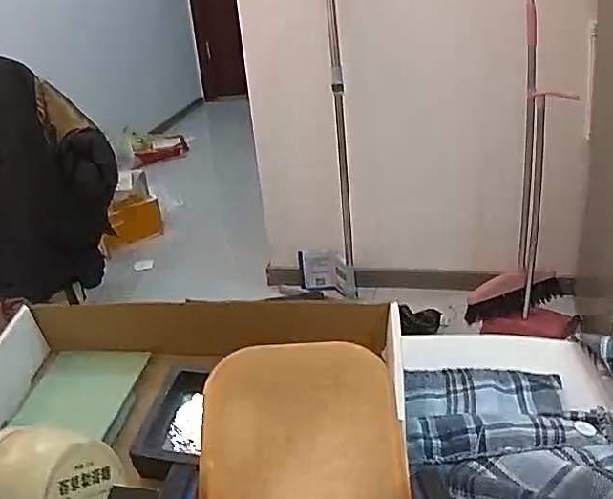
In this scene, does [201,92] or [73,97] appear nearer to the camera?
[73,97]

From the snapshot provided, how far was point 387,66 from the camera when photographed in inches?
58.75

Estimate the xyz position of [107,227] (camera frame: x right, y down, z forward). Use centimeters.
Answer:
(-56.9, -7.4, 162.4)

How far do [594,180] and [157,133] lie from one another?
113.55 inches

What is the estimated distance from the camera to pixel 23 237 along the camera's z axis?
1336 mm

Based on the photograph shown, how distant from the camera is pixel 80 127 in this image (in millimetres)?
1357

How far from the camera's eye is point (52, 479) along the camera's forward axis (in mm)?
199

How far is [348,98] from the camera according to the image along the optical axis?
1554 millimetres

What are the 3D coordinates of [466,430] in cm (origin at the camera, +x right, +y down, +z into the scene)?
(8.2, 9.0, 28.0)

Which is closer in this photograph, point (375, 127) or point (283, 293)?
point (375, 127)

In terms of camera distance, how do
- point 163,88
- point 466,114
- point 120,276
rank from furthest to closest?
1. point 163,88
2. point 120,276
3. point 466,114

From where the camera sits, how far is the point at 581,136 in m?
1.43

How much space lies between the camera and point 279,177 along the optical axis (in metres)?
1.71

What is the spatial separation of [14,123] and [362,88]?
0.89 meters

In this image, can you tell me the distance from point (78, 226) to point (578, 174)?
1329 millimetres

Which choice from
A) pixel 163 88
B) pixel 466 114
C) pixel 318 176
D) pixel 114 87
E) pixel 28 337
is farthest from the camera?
pixel 163 88

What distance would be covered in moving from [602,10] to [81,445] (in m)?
1.45

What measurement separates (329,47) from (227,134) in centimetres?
209.9

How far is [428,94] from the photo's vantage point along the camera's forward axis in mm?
1496

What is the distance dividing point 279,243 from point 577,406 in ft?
5.01

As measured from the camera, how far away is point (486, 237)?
1636 mm

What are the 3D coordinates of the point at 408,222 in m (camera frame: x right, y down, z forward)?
(0.291, -0.081, 1.675)

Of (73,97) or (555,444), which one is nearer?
(555,444)
